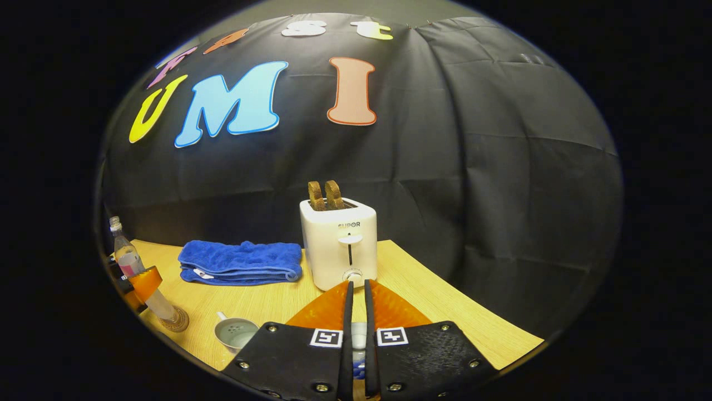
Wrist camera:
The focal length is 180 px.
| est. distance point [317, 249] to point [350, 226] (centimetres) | 7 |
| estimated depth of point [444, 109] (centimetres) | 44 |
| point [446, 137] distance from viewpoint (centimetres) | 45 |
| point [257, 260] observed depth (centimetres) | 34 |
